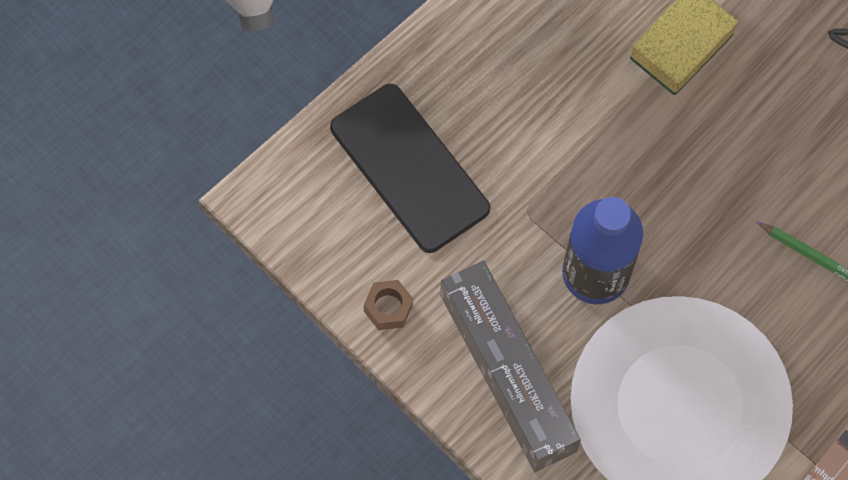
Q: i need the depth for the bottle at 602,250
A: Depth: 2.30 m.
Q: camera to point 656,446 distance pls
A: The camera is 2.36 m from point 656,446.
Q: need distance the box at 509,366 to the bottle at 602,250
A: Just about 0.14 m.
